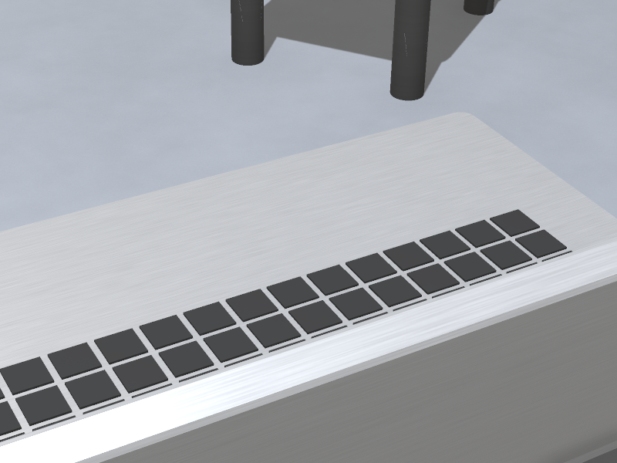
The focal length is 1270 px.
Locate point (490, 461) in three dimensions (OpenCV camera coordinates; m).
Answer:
(0.053, 0.067, 0.369)

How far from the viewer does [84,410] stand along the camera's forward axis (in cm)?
46.1

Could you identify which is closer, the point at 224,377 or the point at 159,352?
the point at 224,377

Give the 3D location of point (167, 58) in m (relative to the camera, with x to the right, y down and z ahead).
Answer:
(-0.082, -0.101, 0.736)

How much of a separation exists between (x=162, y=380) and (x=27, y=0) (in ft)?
1.328

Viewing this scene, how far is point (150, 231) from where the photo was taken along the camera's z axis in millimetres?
561

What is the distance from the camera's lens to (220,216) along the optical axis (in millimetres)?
573

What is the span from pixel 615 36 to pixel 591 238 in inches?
9.83

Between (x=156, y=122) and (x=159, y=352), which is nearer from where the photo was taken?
(x=159, y=352)

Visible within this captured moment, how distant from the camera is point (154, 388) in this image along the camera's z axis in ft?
1.550

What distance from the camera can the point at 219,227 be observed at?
565 millimetres

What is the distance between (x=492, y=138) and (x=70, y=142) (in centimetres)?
21.5

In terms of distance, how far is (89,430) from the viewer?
19.2 cm

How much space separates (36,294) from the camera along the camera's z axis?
521 millimetres

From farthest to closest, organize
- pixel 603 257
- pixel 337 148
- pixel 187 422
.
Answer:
pixel 337 148 → pixel 603 257 → pixel 187 422

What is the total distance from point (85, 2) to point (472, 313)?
0.626 meters

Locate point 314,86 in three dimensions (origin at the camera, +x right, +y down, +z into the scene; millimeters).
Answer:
(3, -81, 710)

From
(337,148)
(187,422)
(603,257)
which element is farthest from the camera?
(337,148)

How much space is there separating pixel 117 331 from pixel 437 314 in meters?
0.300

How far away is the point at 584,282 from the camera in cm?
23.0

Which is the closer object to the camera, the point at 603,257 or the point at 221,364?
the point at 603,257

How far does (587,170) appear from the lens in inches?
25.05

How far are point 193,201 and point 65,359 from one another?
12.4cm
